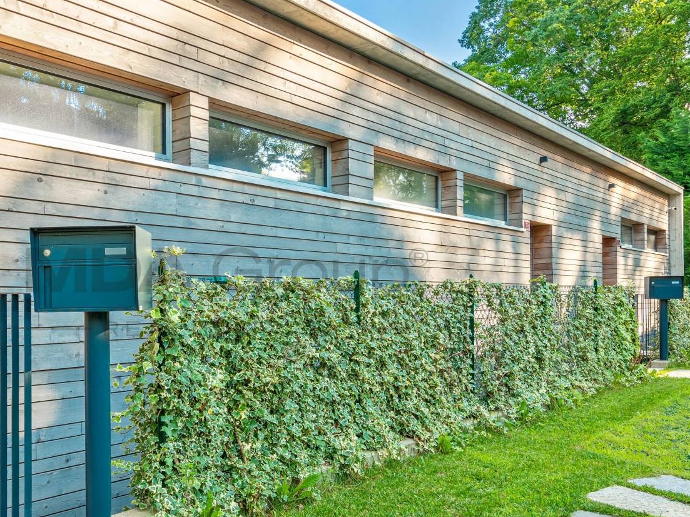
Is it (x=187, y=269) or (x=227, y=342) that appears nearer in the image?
(x=227, y=342)

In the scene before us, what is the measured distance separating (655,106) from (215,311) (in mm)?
23522

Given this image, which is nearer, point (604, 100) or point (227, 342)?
point (227, 342)

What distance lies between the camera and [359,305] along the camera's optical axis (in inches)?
178

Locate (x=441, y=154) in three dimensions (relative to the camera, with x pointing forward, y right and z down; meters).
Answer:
(8.69, 1.09, -1.22)

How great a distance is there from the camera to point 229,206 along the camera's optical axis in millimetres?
5548

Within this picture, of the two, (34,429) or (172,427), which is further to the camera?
(34,429)

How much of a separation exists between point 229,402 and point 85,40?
287cm

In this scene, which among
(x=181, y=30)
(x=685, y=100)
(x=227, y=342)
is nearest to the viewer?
(x=227, y=342)

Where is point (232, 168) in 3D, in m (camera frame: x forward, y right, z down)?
(5.86, -1.06, -0.78)

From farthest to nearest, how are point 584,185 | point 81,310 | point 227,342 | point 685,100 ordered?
1. point 685,100
2. point 584,185
3. point 227,342
4. point 81,310

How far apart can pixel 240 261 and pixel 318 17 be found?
2.52 meters

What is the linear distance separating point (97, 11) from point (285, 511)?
371cm

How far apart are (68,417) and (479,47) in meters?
28.3

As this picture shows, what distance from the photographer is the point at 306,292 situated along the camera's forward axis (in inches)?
159

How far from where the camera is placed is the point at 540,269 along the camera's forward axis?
36.6 ft

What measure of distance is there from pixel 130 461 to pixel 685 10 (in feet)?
81.2

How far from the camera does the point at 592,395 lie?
7.86 m

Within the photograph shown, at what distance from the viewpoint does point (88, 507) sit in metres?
2.55

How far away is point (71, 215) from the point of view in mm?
4251

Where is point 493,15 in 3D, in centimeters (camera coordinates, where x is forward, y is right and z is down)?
(2975, 561, -961)

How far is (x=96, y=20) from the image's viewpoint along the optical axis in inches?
183

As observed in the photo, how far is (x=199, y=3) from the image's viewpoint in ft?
18.2
